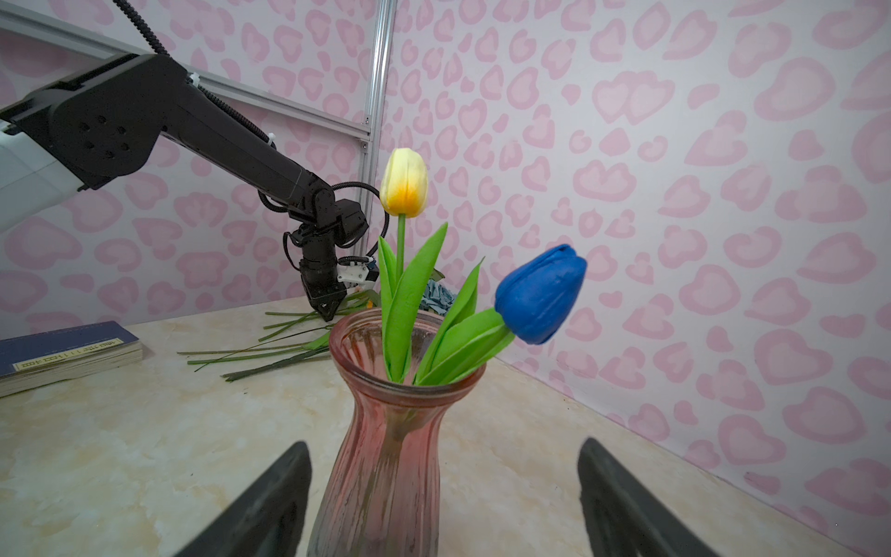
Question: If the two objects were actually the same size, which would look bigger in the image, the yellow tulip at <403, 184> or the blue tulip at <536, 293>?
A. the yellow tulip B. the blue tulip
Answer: B

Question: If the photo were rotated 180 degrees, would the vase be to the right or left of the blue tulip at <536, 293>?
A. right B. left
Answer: A

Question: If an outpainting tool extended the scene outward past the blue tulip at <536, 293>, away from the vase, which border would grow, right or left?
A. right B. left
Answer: A

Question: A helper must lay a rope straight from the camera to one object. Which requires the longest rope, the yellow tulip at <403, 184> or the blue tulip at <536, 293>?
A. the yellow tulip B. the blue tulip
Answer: A

